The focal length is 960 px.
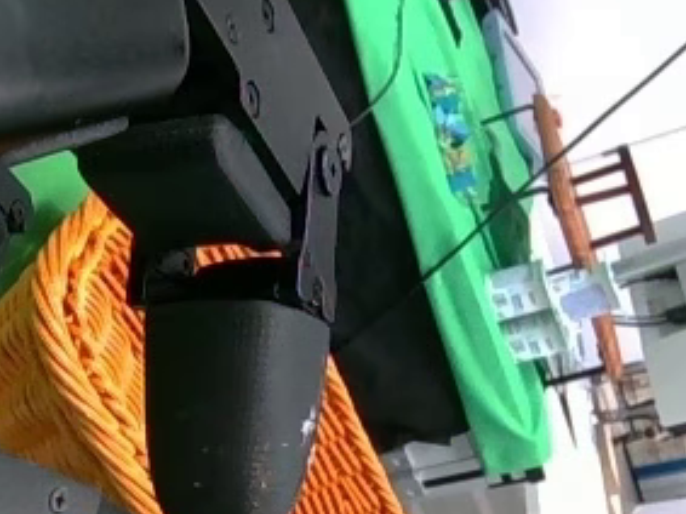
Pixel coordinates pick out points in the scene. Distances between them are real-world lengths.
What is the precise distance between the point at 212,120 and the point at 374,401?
92.7cm

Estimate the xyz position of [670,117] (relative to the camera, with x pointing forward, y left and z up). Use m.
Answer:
(1.991, -0.631, 0.267)

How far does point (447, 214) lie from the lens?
944 millimetres

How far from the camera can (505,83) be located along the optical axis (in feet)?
5.199

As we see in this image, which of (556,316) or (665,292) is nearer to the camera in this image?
(556,316)

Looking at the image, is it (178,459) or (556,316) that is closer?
(178,459)

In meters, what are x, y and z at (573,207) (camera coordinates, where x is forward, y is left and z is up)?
(1.132, -0.256, 0.054)

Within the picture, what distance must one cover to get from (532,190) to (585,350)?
0.752 ft

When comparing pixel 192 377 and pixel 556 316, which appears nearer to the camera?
pixel 192 377

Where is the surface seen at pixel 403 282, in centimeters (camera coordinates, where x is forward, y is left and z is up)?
(97.1, -5.8, -2.7)

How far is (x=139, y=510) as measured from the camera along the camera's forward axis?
0.283m

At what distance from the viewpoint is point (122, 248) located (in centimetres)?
44.6

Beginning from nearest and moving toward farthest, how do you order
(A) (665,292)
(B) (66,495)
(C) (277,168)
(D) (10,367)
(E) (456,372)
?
(B) (66,495) < (C) (277,168) < (D) (10,367) < (E) (456,372) < (A) (665,292)

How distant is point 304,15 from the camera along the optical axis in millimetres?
853

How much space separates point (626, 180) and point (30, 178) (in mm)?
1036

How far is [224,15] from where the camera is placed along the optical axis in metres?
0.128

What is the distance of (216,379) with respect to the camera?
0.143 m

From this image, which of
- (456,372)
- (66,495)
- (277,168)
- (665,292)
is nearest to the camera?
(66,495)

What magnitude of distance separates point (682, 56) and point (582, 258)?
3.162ft

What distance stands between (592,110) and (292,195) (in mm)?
1926

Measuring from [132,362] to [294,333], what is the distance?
1.037ft

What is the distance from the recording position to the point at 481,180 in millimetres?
1111

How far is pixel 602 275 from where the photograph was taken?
1.011 meters
